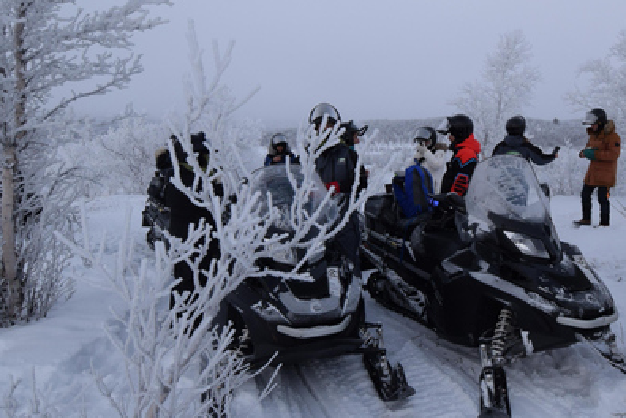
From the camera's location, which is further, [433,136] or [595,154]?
[595,154]

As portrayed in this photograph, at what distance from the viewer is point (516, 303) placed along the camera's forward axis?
335 cm

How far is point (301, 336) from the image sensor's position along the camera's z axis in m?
3.61

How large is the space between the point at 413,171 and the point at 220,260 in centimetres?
325

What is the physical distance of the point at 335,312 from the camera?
12.1 ft

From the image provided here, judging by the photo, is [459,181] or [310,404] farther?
[459,181]

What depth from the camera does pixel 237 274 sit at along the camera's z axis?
236 centimetres

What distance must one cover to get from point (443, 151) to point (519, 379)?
108 inches

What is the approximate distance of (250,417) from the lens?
3640 mm

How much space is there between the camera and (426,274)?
4440mm

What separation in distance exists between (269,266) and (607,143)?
23.1 ft

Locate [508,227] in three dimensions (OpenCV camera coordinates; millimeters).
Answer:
(1517, 145, 3657)

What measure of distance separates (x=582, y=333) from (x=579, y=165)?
2565 cm

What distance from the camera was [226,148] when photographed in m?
2.61

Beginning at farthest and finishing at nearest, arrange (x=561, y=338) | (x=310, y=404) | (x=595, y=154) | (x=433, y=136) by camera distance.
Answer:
1. (x=595, y=154)
2. (x=433, y=136)
3. (x=310, y=404)
4. (x=561, y=338)

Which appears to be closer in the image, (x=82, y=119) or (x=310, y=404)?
(x=310, y=404)

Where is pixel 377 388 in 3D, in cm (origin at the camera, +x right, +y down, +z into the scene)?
(51, 134, 380)

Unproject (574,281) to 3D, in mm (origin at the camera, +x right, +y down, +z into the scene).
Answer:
(1861, 519, 3287)

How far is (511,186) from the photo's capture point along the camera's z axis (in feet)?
12.7

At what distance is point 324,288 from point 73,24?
9.78 feet

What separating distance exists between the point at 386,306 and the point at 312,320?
6.66 ft

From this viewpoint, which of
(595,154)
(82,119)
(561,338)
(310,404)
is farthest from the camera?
(595,154)

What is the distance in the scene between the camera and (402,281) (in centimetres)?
490
